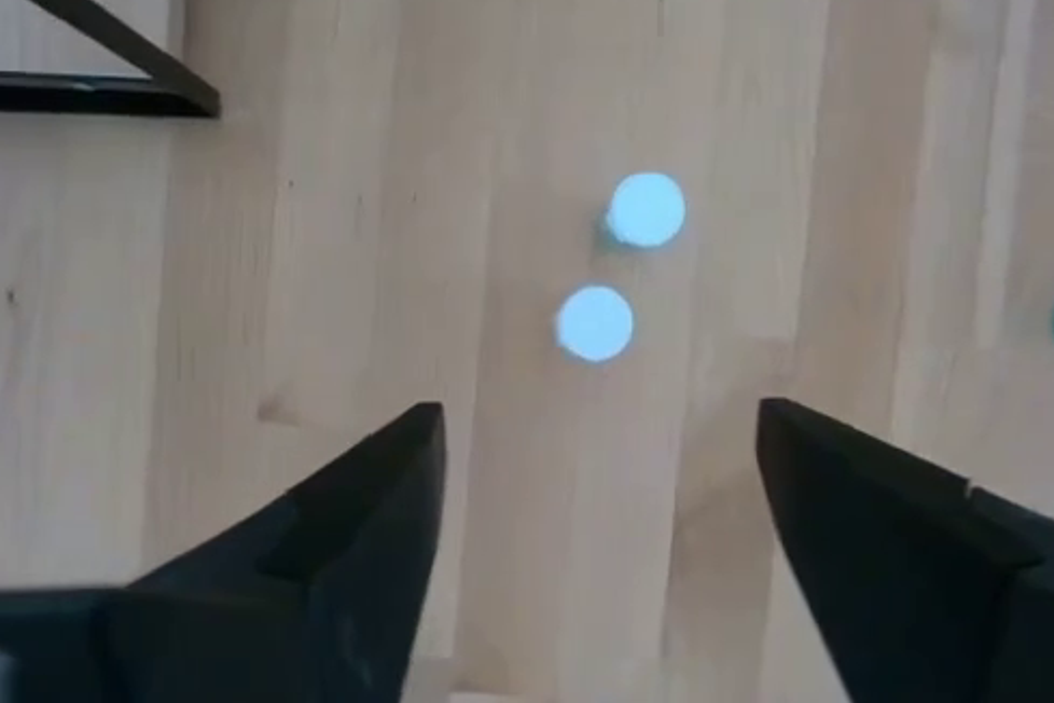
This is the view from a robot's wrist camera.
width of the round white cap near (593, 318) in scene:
2.7 centimetres
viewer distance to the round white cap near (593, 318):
24.8 centimetres
